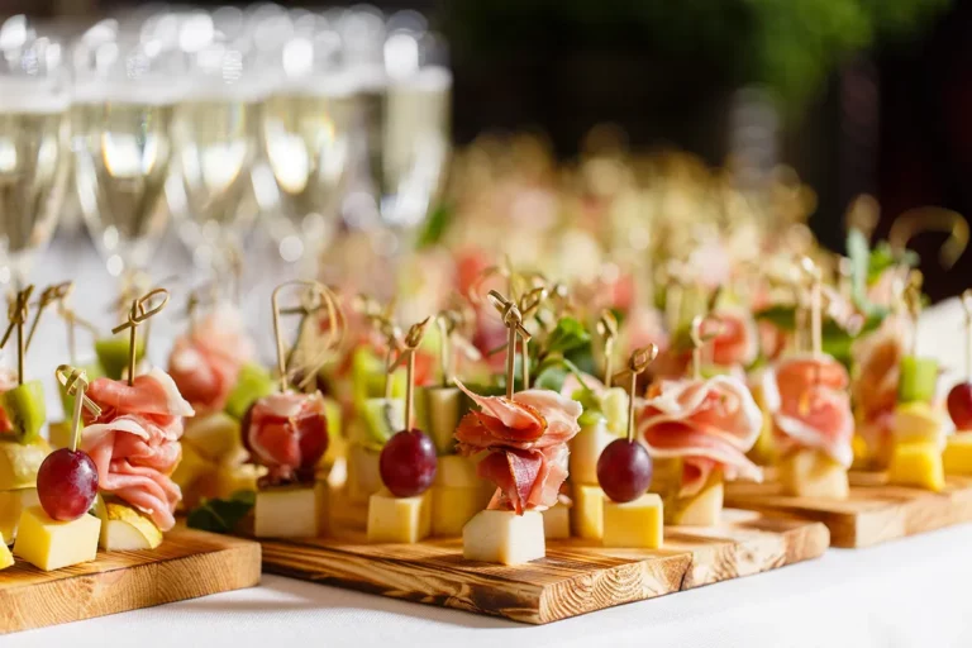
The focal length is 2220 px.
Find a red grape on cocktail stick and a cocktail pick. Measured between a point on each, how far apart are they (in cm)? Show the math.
Red grape on cocktail stick: at (409, 442), depth ≈ 82.7 cm
Cocktail pick: at (410, 366), depth ≈ 81.4 cm
Gap across the image ≈ 2.9 cm
Depth gap = 82.7 − 81.4 = 1.3 cm
Straight-line distance = √(gap across the image² + depth gap²) = √(2.9² + 1.3²) = 3.2 cm
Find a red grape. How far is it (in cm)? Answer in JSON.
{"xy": [67, 484], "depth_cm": 76.5}
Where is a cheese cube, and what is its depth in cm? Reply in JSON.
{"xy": [56, 539], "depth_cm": 77.0}
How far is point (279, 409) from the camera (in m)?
0.860
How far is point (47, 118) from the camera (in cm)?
92.8
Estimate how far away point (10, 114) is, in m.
0.919
